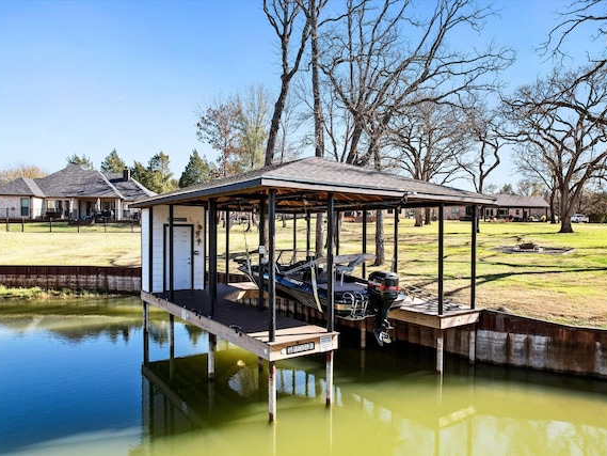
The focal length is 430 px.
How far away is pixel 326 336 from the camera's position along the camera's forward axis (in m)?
6.44

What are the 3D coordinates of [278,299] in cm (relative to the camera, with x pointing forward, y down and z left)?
(1302, 214, 73)

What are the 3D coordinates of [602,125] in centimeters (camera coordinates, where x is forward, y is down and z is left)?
(1389, -333, -972)

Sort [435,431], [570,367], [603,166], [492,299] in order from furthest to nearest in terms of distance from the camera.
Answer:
[603,166], [492,299], [570,367], [435,431]

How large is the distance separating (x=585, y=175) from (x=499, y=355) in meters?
19.6

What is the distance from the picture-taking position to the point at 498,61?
47.7 feet

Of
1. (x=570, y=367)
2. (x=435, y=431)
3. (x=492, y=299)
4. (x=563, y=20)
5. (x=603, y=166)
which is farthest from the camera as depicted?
(x=603, y=166)

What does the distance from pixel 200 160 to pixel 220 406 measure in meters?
41.6

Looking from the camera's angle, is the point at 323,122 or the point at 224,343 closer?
the point at 224,343

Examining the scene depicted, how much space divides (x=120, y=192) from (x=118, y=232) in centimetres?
682

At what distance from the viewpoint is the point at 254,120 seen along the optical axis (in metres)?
30.3

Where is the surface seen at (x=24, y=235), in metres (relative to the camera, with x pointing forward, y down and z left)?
(23.08, 0.39, 14.58)

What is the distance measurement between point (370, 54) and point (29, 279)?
15010 mm

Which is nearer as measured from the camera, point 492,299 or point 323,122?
point 492,299

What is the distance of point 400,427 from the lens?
6519 millimetres

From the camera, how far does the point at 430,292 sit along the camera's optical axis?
10547mm

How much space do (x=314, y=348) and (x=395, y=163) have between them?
1610 cm

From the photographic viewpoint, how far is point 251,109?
30.1m

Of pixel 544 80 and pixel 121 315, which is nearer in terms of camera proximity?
pixel 121 315

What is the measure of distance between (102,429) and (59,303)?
10393 millimetres

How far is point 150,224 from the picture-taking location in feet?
34.1

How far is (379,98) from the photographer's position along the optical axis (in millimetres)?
15169

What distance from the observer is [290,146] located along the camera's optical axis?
81.5 feet
